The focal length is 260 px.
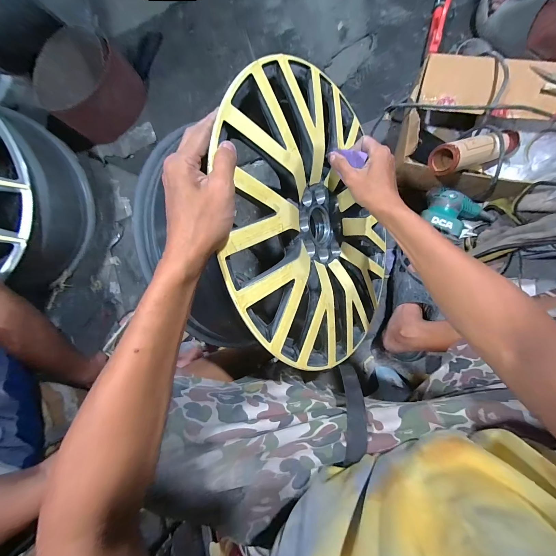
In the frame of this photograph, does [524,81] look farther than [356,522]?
Yes

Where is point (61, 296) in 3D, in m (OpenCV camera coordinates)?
(-0.724, 0.061, 0.863)

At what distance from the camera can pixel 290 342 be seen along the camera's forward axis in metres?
0.396

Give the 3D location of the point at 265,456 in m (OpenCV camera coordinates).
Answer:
(-0.015, 0.206, 0.298)

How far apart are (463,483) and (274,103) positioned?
0.420 m

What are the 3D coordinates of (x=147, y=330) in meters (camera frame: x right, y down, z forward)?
(-0.108, 0.043, 0.213)

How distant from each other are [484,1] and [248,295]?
0.987 meters

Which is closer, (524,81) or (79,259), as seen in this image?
(524,81)

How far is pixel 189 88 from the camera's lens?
86.5cm

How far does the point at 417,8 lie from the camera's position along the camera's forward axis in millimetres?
694

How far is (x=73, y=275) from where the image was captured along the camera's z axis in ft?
2.813

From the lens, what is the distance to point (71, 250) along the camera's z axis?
2.749 ft

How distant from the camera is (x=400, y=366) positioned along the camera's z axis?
0.706m

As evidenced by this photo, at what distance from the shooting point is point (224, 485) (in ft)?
0.911

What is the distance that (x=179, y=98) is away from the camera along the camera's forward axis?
871 millimetres

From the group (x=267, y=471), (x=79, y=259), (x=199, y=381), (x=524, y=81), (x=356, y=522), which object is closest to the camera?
(x=356, y=522)

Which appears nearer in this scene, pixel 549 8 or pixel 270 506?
pixel 270 506

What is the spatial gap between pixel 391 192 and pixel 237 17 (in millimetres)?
822

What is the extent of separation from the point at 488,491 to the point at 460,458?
0.133 ft

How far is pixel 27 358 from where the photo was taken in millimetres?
584

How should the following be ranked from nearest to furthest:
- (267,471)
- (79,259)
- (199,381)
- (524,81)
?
(267,471) → (199,381) → (524,81) → (79,259)

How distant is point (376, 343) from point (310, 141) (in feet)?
1.811

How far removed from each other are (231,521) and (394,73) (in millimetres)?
975
